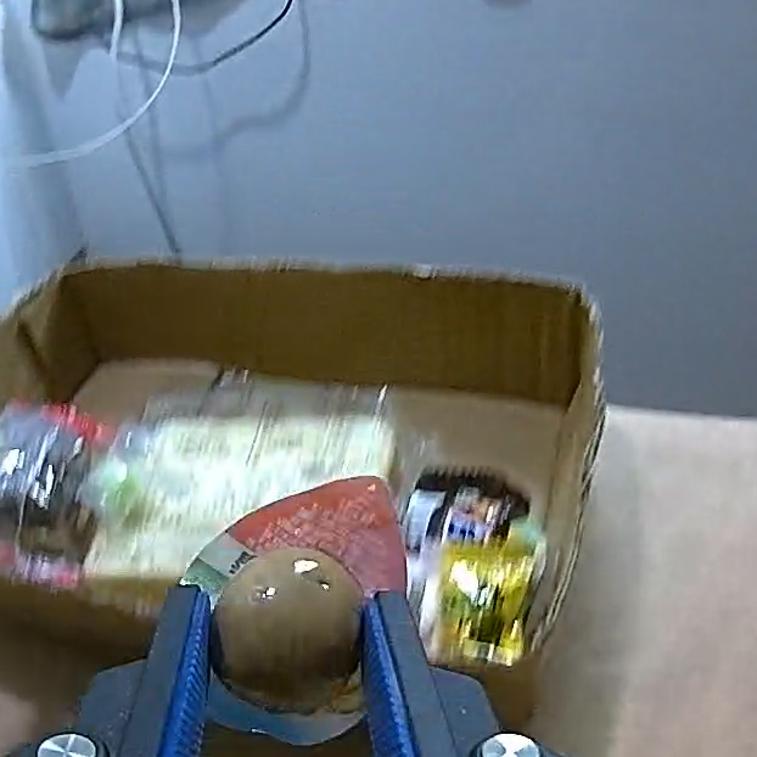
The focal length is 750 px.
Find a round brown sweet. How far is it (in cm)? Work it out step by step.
Position in the image: (289, 610)
Edge pixels: (281, 707), (293, 548)
Span in pixels = √((293 − 281)² + (707 − 548)²) = 159 px
True span ≈ 2.6 cm
Depth = focal length × true span ÷ span in pixels = 750 × 2.6 ÷ 159 = 12.3 cm
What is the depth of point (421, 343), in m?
0.32
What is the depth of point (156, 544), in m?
0.25
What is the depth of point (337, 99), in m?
0.64
